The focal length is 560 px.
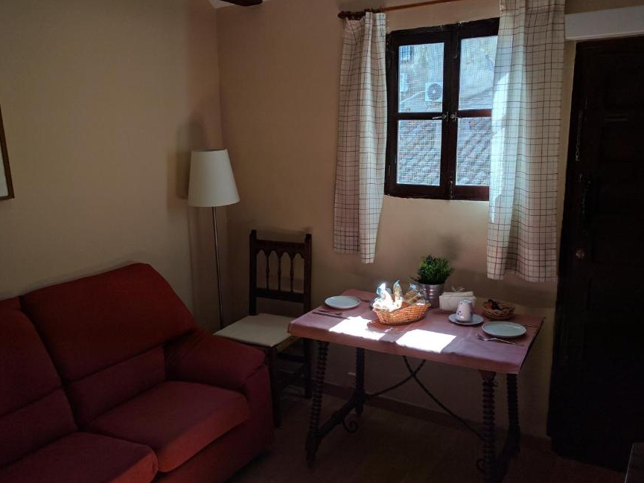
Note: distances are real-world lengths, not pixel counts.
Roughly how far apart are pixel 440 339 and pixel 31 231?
6.74ft

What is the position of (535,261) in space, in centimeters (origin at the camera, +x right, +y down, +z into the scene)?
(105, 10, 274)

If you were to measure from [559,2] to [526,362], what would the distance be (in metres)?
1.77

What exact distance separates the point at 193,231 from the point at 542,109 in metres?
2.22

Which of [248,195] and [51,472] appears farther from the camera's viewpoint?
[248,195]

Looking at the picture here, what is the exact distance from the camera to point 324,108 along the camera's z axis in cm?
340

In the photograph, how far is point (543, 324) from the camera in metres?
2.90

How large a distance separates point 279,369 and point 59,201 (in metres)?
1.79

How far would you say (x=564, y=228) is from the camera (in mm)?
2770

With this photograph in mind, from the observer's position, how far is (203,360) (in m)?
2.87

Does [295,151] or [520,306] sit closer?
[520,306]

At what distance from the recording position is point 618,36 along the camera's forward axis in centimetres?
250

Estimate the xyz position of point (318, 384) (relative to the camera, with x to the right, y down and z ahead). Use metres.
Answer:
(-0.02, 0.74, 2.87)

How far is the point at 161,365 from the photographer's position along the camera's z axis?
2901 mm

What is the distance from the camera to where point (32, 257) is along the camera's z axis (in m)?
2.74

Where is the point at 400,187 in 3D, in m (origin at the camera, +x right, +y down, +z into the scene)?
(0.45, -0.31, 3.22)

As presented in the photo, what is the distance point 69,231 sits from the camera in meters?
2.91

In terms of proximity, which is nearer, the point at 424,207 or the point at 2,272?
the point at 2,272

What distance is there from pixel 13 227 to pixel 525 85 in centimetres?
255

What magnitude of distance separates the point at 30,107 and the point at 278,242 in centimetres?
160

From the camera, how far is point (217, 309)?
13.0 feet

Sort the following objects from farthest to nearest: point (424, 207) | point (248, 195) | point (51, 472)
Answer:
point (248, 195) → point (424, 207) → point (51, 472)

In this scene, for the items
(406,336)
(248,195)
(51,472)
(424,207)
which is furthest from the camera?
(248,195)
